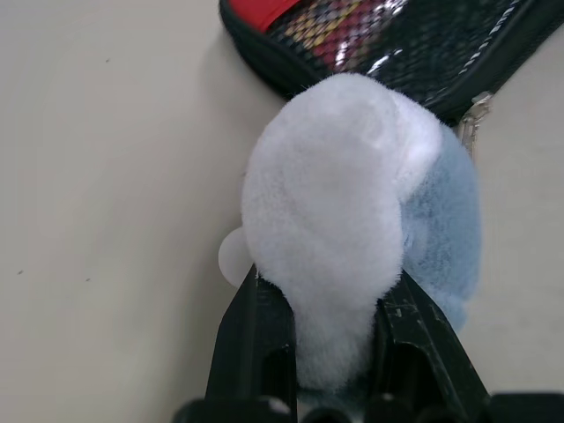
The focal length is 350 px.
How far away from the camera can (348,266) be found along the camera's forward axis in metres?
0.062

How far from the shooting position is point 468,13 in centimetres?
12.3

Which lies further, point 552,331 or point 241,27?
point 241,27

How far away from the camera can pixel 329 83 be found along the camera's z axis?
67mm

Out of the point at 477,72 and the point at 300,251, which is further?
the point at 477,72

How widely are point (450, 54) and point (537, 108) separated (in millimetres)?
34

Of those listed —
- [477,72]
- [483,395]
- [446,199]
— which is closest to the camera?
[483,395]

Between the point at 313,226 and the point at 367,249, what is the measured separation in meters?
0.011

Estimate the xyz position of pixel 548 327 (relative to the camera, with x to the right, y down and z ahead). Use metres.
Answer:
(0.072, 0.031, 0.092)

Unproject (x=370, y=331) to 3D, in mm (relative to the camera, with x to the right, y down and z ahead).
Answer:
(16, 22, 64)

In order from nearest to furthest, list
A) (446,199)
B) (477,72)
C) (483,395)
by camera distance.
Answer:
(483,395), (446,199), (477,72)

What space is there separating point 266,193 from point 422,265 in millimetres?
46

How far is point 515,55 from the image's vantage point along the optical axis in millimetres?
117

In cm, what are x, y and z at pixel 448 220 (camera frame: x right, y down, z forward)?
(4.2, 0.2, 8.8)

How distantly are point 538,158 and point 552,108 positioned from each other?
0.018m

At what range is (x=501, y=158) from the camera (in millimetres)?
106

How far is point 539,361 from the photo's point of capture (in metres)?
0.091

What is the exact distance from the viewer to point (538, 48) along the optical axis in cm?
11.7

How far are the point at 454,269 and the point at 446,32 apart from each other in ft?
0.294

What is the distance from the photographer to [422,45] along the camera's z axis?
12.6 centimetres

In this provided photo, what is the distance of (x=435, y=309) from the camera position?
0.065 m

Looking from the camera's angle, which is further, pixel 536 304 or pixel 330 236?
pixel 536 304

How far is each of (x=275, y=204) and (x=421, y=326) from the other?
0.113ft
